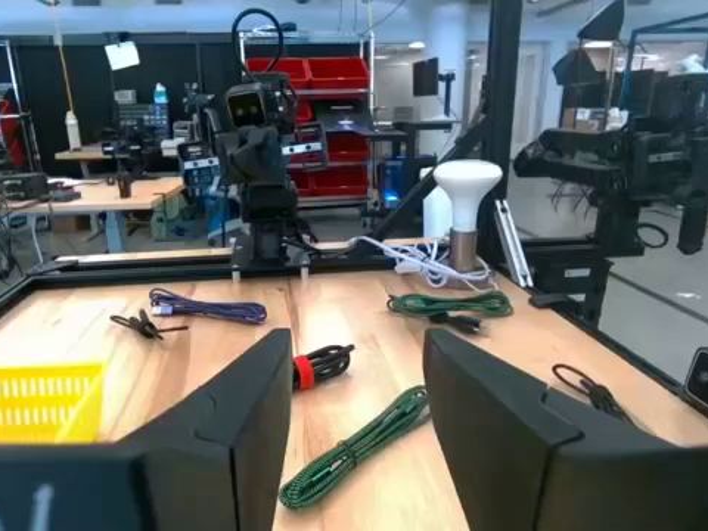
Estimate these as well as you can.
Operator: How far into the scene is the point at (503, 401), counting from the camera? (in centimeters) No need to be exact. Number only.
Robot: 7
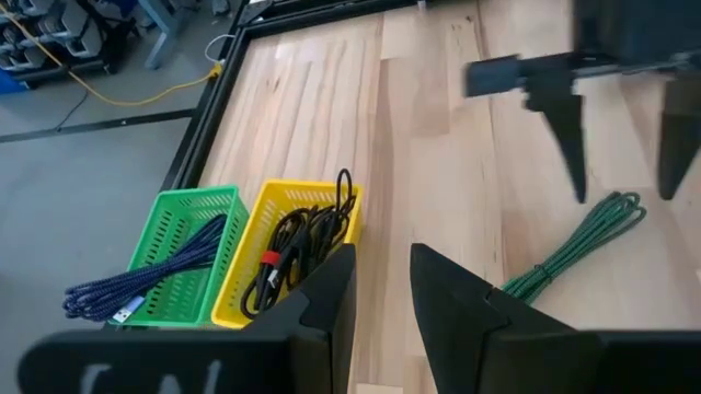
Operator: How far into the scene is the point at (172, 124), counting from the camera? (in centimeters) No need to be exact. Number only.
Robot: 204
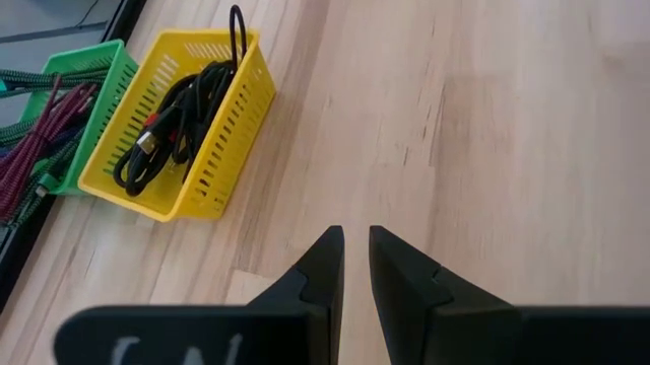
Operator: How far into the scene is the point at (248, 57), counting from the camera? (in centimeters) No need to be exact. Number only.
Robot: 24
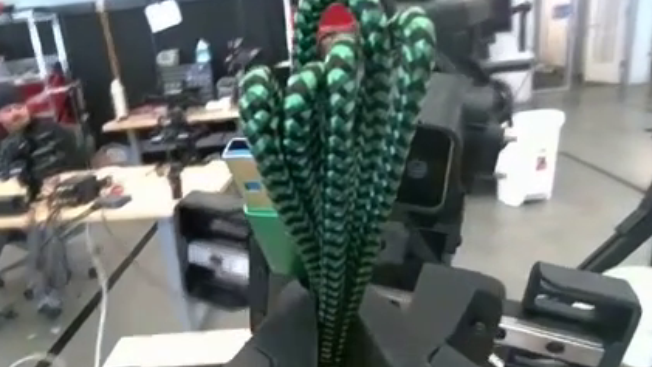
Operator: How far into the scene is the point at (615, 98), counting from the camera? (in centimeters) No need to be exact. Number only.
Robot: 520
